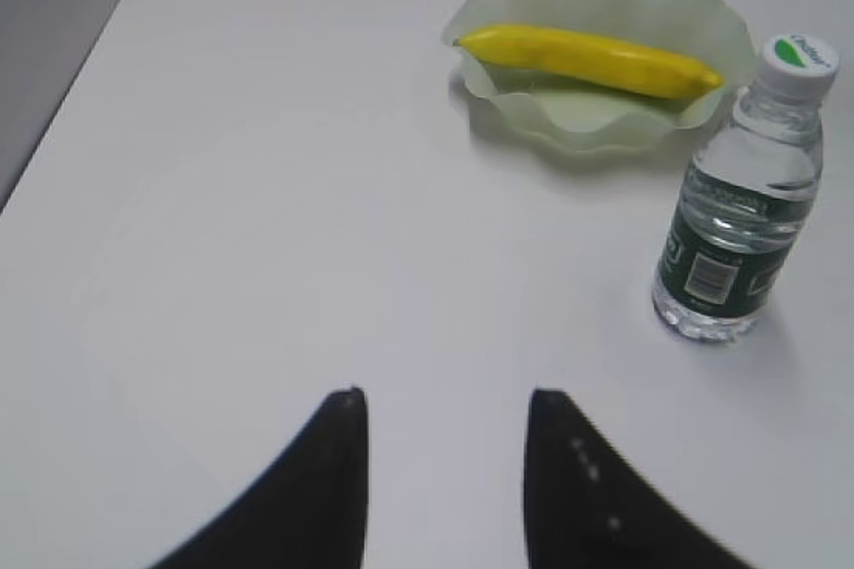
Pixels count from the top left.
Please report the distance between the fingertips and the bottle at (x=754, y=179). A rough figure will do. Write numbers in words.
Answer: Eleven inches
